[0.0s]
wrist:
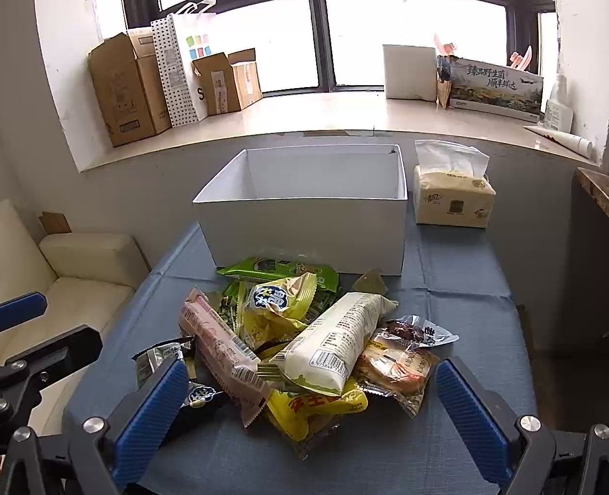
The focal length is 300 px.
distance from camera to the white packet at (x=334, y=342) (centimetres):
22
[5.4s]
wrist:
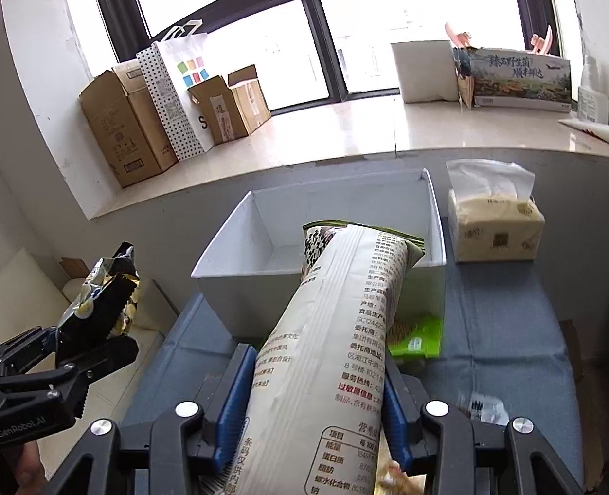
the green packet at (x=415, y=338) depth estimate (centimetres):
25
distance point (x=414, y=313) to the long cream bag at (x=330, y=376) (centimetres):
24
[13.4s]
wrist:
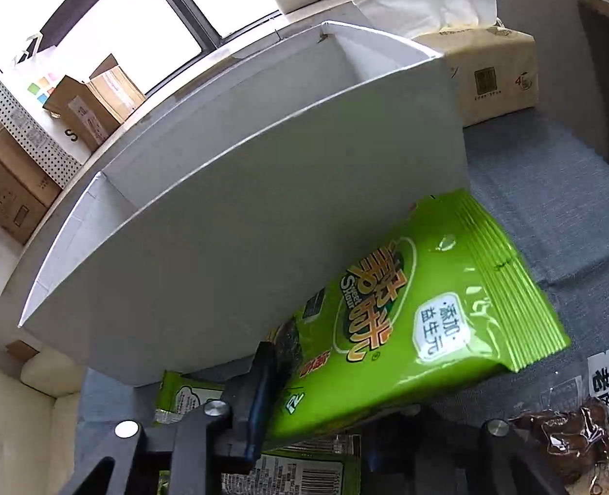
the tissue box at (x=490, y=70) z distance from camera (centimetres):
18
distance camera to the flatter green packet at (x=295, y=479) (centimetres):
11
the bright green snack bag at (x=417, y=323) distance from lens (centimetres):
7
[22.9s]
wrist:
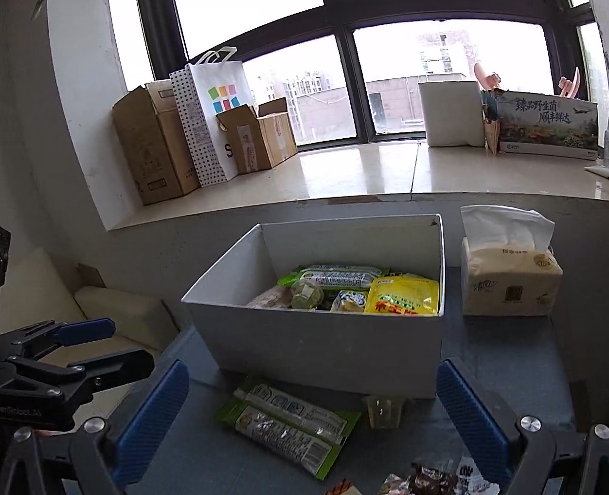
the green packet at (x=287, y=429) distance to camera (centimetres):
26
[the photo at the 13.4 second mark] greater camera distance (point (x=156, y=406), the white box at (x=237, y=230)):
point (x=156, y=406)
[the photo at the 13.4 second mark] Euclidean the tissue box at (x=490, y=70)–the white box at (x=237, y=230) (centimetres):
24
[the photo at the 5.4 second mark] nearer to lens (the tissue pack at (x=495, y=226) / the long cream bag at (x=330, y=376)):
long cream bag
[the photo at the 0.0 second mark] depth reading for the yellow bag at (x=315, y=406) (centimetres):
23
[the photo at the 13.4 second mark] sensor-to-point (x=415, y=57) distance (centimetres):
9
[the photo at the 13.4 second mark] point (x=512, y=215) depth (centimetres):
16
